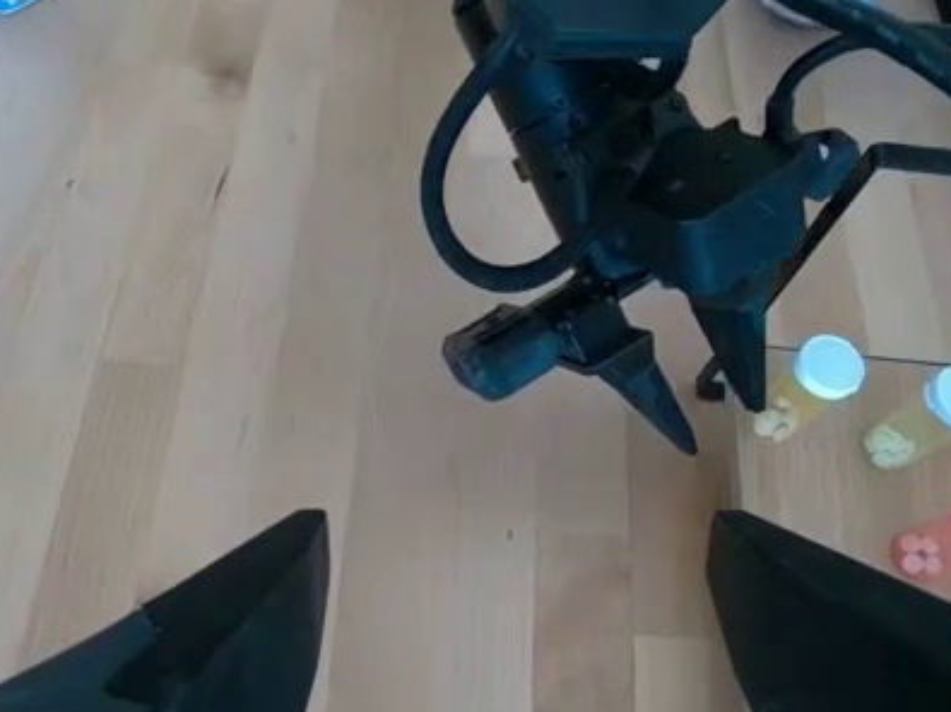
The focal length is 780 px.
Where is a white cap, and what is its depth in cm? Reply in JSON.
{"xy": [827, 364], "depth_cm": 31.5}
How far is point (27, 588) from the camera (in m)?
0.361
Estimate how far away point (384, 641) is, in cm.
36.0
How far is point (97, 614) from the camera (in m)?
0.358
